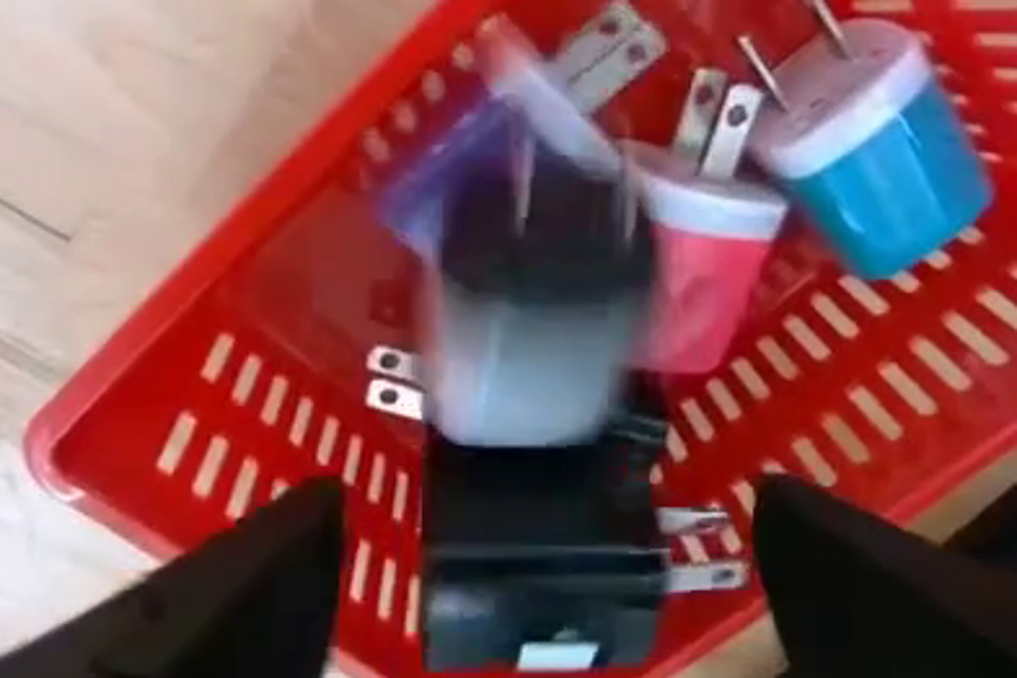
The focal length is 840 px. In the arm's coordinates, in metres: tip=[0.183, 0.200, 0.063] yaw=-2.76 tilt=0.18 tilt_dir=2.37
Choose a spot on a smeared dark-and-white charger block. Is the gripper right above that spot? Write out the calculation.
Smeared dark-and-white charger block: at (534, 324)
Where the gripper would land: (546, 443)
Offset right in the picture ≈ -0.002 m
Offset up in the picture ≈ 0.019 m
Picture right, in the arm's axes = (cos(yaw), sin(yaw)) = (cos(-2.76), sin(-2.76)) = (-0.928, -0.372)
Picture up, in the arm's axes = (-sin(yaw), cos(yaw)) = (0.372, -0.928)
Move = offset right · picture right + offset up · picture up = -0.002 · (-0.928, -0.372) + 0.019 · (0.372, -0.928) = (0.009, -0.017) m
Goal = tip + move = (0.183, 0.200) + (0.009, -0.017) = (0.192, 0.183) m
Distance to move = √(0.009² + (-0.017)²) = 0.019 m
Lined up (within 0.02 m)? 0.019 < 0.02, so yes
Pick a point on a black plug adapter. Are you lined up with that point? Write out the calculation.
Black plug adapter: at (542, 586)
Where the gripper would land: (546, 443)
Offset right in the picture ≈ -0.001 m
Offset up in the picture ≈ -0.016 m
Picture right, in the arm's axes = (cos(yaw), sin(yaw)) = (cos(-2.76), sin(-2.76)) = (-0.928, -0.372)
Picture up, in the arm's axes = (-sin(yaw), cos(yaw)) = (0.372, -0.928)
Move = offset right · picture right + offset up · picture up = -0.001 · (-0.928, -0.372) + (-0.016) · (0.372, -0.928) = (-0.005, 0.015) m
Goal = tip + move = (0.183, 0.200) + (-0.005, 0.015) = (0.178, 0.215) m
Distance to move = √((-0.005)² + 0.015²) = 0.016 m
Lined up (within 0.02 m)? 0.016 < 0.02, so yes
